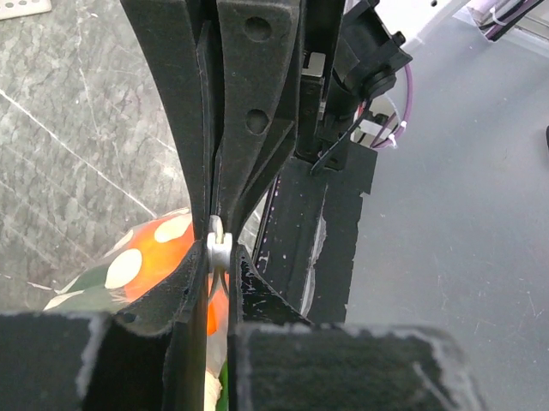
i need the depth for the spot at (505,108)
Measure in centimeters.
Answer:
Approx. 62.4 centimeters
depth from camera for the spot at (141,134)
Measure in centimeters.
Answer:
Approx. 43.0 centimeters
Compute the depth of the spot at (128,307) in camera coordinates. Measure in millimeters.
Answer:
Approx. 80 millimeters
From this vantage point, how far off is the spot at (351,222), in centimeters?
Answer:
Approx. 47.6 centimeters
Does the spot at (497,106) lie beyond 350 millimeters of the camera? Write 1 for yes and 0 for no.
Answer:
1
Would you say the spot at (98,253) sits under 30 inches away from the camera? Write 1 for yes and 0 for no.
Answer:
1
